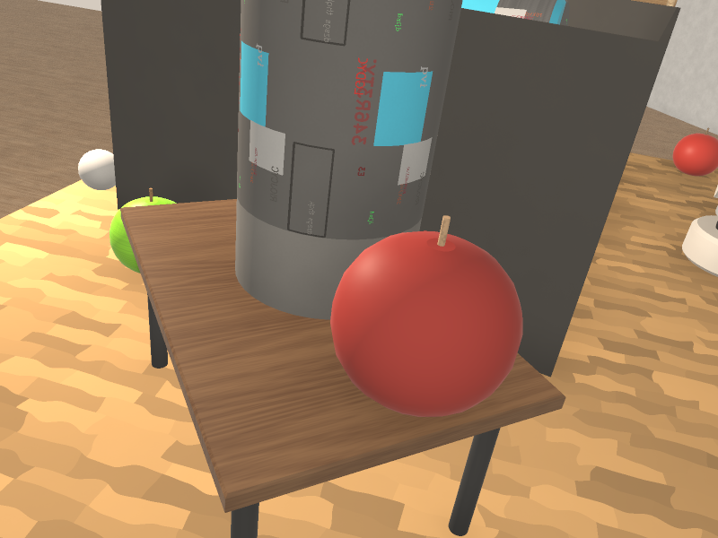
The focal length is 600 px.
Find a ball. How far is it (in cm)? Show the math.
Position in the image: (98, 169)
Opposite edges: (94, 150), (98, 189)
Size in the image = sqrt((98 - 94)**2 + (189 - 150)**2) = 39 px
Actual size ~ 3.7 cm
Depth = focal length * actual size / size in the image = 600 * 3.7 / 39 = 56.9 cm
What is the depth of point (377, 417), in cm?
21.4
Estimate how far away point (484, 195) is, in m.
0.384
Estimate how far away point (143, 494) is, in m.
0.291
